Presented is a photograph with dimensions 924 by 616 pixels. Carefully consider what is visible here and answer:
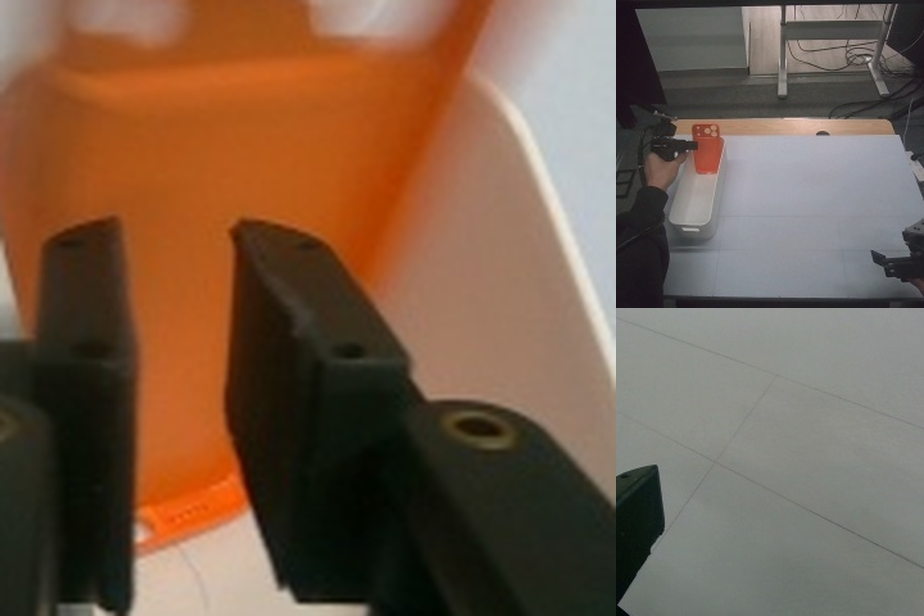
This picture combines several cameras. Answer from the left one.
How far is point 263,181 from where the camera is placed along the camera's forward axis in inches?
5.53

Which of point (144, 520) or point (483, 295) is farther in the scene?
point (144, 520)

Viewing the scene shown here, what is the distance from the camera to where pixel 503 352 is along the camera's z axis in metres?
0.17

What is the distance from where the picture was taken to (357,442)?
86 millimetres

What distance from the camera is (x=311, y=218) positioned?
15.4cm

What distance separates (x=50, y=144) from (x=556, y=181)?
22.7 centimetres

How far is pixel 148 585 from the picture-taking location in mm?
191

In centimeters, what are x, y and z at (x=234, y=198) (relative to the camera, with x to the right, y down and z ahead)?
(-1.2, -1.7, 13.9)

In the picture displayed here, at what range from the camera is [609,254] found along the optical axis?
1.012ft

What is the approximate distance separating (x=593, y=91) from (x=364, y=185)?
0.21m

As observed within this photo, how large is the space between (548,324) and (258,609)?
93 millimetres

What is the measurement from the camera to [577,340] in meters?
0.15

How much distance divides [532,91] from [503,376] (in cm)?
18.0

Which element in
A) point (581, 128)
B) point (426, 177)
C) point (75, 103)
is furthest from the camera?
point (581, 128)

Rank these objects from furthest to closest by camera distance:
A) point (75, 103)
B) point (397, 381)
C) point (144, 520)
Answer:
1. point (144, 520)
2. point (75, 103)
3. point (397, 381)

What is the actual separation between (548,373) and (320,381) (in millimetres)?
85

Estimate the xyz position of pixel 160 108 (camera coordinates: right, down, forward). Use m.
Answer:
(-0.020, -0.027, 0.119)

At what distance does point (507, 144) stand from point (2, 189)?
0.09 meters

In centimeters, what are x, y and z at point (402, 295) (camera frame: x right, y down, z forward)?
(1.8, -0.2, 18.4)

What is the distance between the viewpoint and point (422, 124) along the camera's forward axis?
0.514ft

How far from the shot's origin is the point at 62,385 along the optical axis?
0.260ft
